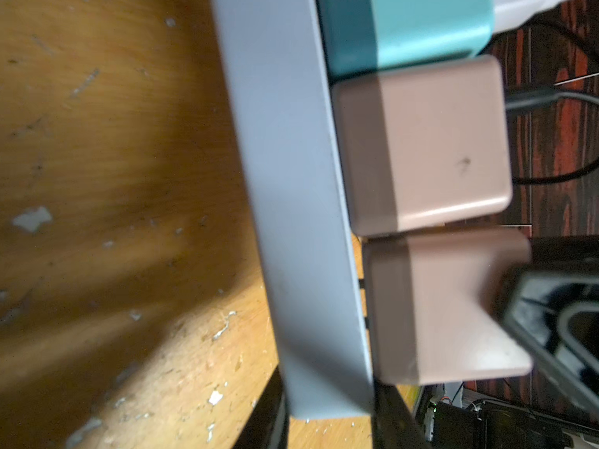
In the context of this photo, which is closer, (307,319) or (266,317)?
(307,319)

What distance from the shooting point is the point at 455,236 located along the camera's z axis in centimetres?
6.8

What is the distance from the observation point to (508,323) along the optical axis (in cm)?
6.4

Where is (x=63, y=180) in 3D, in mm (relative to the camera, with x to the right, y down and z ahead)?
(-68, -12, 84)

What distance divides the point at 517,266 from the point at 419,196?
0.032m

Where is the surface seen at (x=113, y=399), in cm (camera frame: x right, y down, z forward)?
(-6.1, 5.4, 9.3)

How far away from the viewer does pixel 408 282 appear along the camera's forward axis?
0.226ft

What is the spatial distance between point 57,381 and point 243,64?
0.098 m

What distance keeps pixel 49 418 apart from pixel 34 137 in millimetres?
74

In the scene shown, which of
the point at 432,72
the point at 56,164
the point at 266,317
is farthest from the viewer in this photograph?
the point at 266,317

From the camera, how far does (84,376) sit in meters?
0.087

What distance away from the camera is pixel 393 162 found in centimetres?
6.4

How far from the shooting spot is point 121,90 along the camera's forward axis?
3.74 inches

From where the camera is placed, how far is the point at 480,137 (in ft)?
0.201

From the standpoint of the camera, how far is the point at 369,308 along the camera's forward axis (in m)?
0.074

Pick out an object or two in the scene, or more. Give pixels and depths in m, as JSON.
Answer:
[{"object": "grey power strip", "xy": [293, 192], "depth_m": 0.068}]

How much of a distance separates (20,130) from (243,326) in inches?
3.97

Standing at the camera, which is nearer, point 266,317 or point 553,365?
point 553,365
